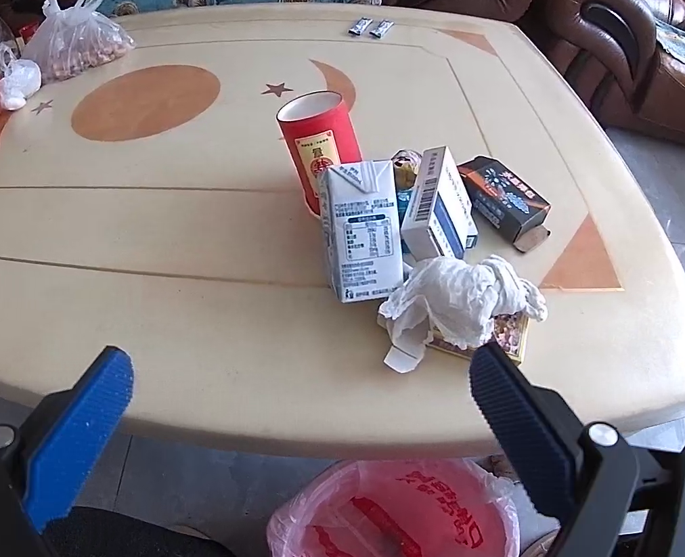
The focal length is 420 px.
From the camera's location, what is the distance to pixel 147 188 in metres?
0.367

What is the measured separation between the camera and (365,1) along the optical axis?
3.206 ft

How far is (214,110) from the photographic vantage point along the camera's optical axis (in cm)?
44.7

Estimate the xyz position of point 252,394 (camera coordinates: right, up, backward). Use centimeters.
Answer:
(-5.8, -7.7, -26.4)

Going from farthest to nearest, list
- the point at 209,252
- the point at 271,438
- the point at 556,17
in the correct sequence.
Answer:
1. the point at 556,17
2. the point at 209,252
3. the point at 271,438

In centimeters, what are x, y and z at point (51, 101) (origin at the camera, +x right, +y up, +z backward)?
(-43.5, 25.8, -47.0)

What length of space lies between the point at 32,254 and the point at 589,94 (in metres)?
1.625

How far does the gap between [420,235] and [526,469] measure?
18.3 cm

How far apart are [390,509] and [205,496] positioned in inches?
12.11

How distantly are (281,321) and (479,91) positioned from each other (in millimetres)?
429

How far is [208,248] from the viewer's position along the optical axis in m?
0.330

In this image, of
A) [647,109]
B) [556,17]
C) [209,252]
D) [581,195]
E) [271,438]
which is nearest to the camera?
[271,438]

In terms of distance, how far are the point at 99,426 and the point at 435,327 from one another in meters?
0.225

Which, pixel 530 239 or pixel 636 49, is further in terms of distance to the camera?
pixel 636 49

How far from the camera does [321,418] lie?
0.258 m

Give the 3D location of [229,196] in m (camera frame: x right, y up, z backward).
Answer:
(-0.103, 0.074, -0.365)

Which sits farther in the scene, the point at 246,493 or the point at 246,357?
the point at 246,493

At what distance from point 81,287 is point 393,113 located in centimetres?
38.2

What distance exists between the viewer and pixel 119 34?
52.4cm

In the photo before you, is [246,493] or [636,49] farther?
[636,49]

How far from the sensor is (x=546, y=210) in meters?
0.344

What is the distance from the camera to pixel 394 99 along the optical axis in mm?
480

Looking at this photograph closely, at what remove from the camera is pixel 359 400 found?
267 mm
